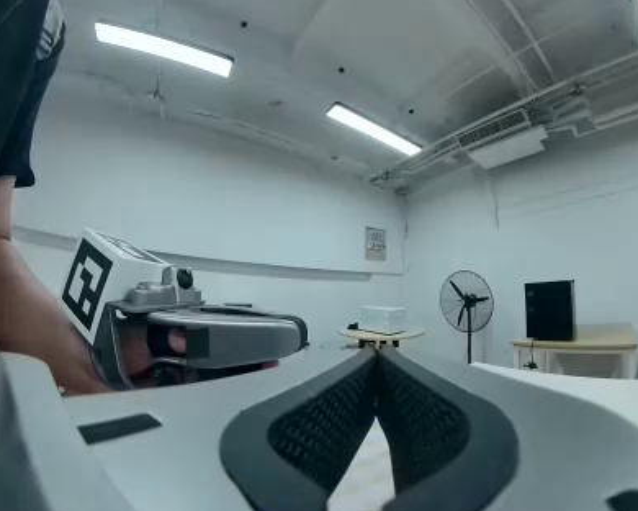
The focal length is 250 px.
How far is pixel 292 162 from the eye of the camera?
348.0 cm

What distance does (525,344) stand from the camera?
4.890 ft

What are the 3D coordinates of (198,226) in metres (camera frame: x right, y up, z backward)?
(-1.434, 0.315, -2.913)

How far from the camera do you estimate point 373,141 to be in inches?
132.86

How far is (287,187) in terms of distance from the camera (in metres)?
3.44

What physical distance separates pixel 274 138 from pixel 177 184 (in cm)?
132.9

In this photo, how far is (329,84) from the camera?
2.45 m

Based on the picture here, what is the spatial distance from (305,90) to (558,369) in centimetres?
431.3

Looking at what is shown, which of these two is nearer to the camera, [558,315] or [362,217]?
[558,315]

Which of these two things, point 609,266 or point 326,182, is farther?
point 326,182

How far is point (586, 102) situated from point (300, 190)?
375.8 centimetres

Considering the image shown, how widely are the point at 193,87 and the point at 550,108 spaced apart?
4137mm

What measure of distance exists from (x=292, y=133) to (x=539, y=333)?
3621 millimetres

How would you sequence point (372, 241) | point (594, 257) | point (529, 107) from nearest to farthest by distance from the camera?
point (594, 257) < point (529, 107) < point (372, 241)

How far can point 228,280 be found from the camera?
10.112ft

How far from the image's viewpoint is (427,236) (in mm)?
3857

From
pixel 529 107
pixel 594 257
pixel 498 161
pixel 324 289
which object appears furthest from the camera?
pixel 324 289

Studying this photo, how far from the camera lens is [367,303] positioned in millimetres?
3983

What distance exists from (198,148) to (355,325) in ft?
9.45

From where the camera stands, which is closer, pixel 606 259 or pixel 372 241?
pixel 606 259

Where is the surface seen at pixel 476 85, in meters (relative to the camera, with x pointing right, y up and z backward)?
(1.719, 1.965, -2.033)

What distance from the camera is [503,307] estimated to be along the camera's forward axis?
8.398ft

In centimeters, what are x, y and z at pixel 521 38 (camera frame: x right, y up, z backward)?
(177.2, 206.6, -126.8)
